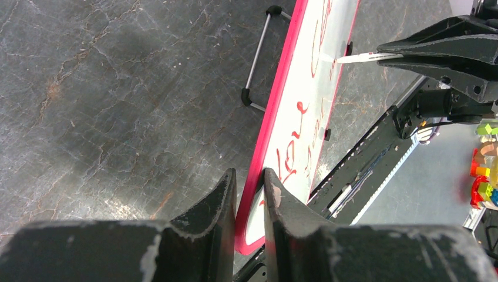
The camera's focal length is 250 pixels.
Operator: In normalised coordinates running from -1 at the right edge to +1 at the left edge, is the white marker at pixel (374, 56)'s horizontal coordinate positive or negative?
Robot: negative
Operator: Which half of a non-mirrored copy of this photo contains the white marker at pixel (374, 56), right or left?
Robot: right
